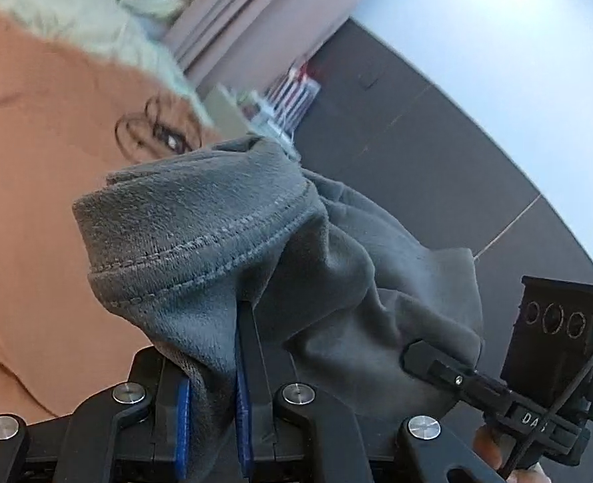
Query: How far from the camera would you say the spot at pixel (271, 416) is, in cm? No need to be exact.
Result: Roughly 8 cm from the viewpoint.
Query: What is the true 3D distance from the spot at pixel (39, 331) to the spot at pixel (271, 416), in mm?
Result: About 371 mm.
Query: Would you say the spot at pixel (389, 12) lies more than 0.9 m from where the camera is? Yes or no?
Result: Yes
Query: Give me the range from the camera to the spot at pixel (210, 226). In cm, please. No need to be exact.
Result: 9 cm.
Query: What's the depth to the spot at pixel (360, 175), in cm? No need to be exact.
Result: About 185 cm from the camera.
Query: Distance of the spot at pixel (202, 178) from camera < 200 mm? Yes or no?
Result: Yes
